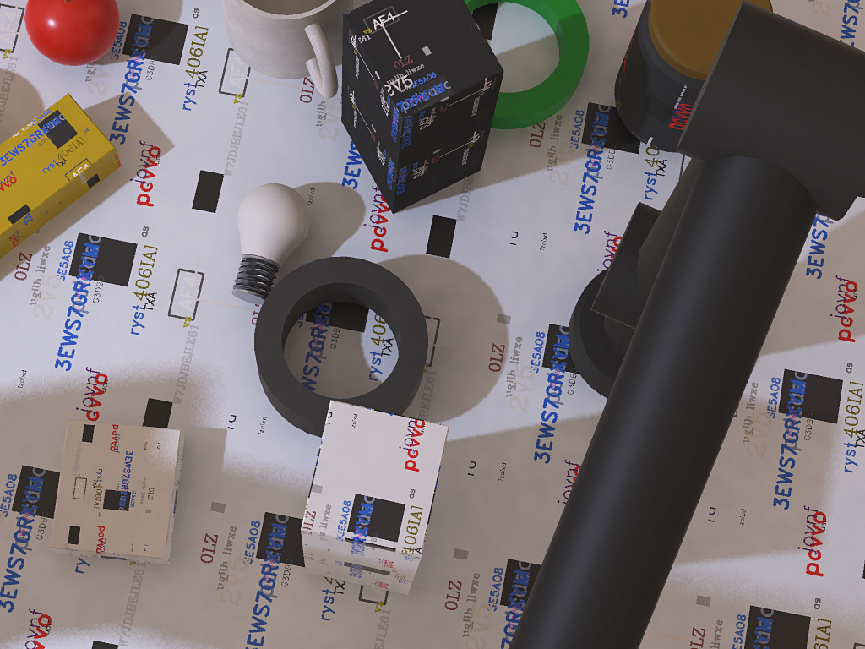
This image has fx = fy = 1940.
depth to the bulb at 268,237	125 cm
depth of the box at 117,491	122 cm
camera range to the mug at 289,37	125 cm
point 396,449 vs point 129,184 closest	point 396,449
